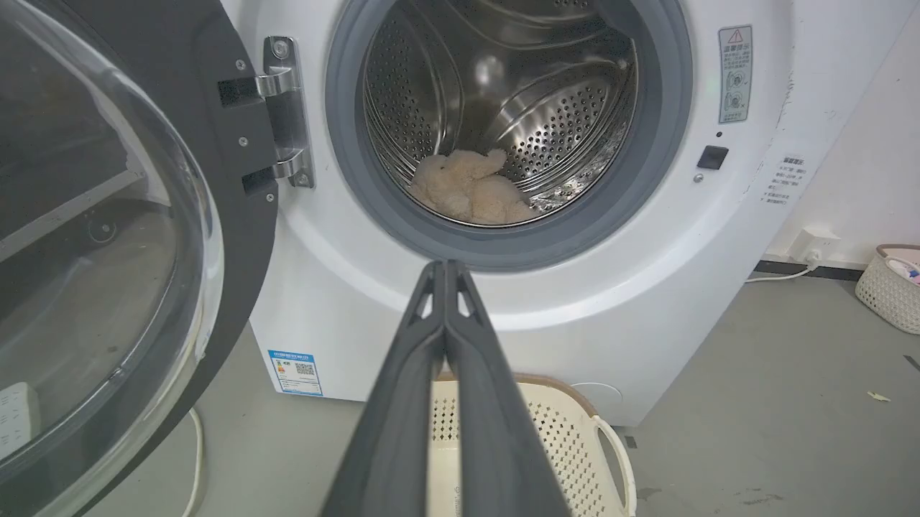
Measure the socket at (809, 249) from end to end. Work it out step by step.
Real size: about 11.2 cm
Opposite edges: (801, 262), (825, 229)
Size in the image = sqrt((825 - 801)^2 + (262 - 229)^2) = 41 px
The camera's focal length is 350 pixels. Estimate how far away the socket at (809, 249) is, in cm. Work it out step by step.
Depth = focal length * real size / size in the image = 350 * 11.2 / 41 = 95.6 cm
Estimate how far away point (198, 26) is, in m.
0.227
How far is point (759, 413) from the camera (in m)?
0.645
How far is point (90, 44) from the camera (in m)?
0.181
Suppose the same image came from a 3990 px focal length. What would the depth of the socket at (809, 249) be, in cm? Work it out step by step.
Depth = focal length * real size / size in the image = 3990 * 11.2 / 41 = 1090.0 cm
